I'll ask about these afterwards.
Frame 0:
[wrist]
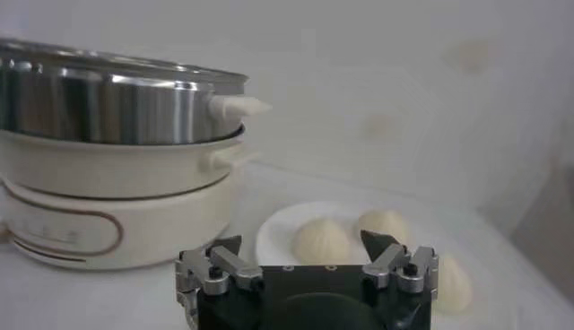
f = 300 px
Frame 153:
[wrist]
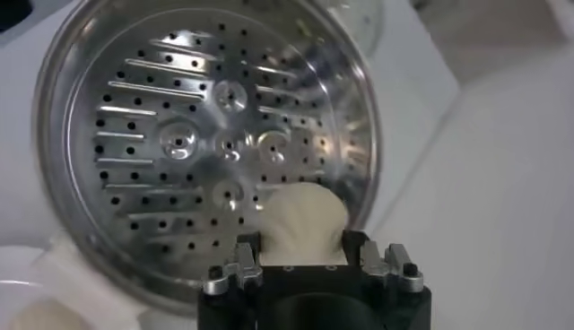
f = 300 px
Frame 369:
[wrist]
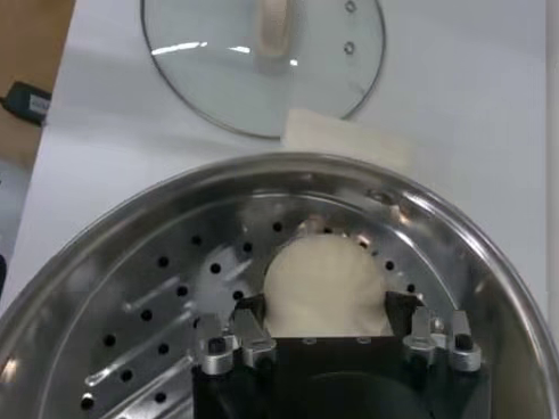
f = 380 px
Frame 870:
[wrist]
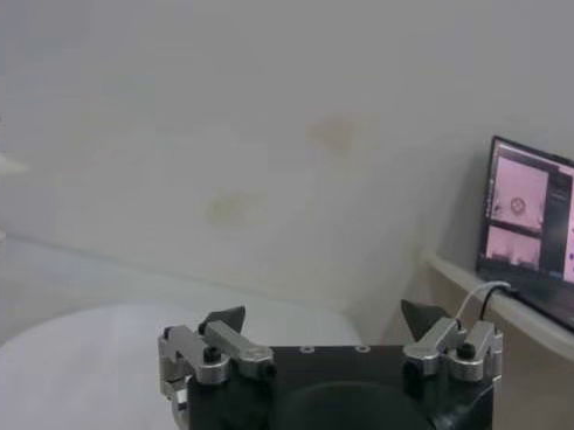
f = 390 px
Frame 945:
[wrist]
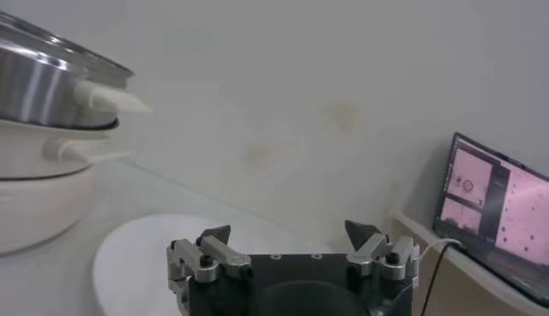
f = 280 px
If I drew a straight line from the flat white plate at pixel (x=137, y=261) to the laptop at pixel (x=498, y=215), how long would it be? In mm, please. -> approx. 815mm
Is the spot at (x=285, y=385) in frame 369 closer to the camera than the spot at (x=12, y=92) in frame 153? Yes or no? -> yes
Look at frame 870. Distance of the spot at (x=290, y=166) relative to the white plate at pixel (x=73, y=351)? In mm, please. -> approx. 433mm
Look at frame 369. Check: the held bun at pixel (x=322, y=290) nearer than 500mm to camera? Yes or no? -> yes
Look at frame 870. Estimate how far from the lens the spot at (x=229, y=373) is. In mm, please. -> approx. 149mm
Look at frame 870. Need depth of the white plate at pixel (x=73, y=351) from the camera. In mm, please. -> approx. 401mm
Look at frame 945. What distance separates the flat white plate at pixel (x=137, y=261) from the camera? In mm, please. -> approx. 354mm
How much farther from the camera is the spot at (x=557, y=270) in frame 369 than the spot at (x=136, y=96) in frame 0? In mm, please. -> 193mm
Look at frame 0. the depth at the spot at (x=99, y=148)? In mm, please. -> approx. 244mm
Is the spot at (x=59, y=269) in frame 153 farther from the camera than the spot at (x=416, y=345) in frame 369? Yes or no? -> yes
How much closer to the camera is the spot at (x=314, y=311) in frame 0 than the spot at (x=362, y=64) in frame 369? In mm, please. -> 329mm
